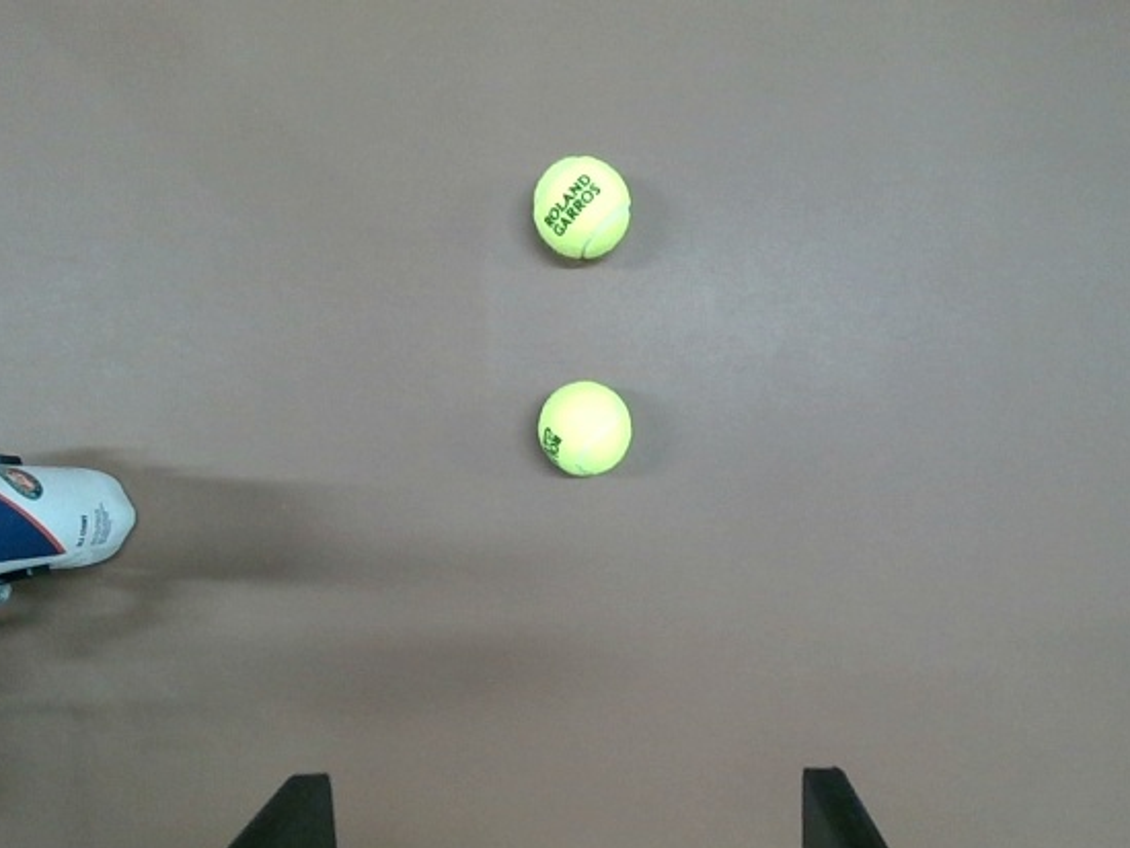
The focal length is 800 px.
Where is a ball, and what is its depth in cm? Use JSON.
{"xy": [582, 196], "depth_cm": 53.3}
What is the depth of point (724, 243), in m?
0.601
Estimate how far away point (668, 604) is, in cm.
62.7
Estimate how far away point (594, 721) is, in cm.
63.5
